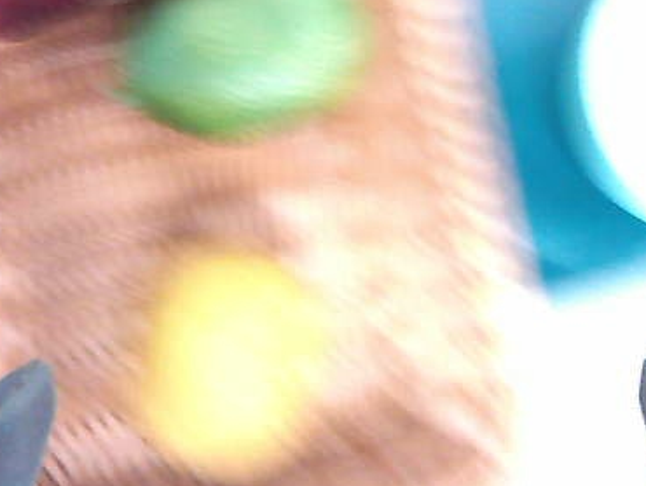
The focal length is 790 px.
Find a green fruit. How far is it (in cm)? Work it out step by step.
Position in the image: (254, 48)
Opposite edges: (126, 87), (365, 15)
Span in pixels = sqrt((365 - 126)^2 + (87 - 15)^2) = 250 px
Real span: about 8.6 cm
Depth = focal length * real span / span in pixels = 790 * 8.6 / 250 = 27.2 cm
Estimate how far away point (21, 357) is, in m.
0.279
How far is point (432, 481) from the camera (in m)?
0.253
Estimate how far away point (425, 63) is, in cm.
26.4
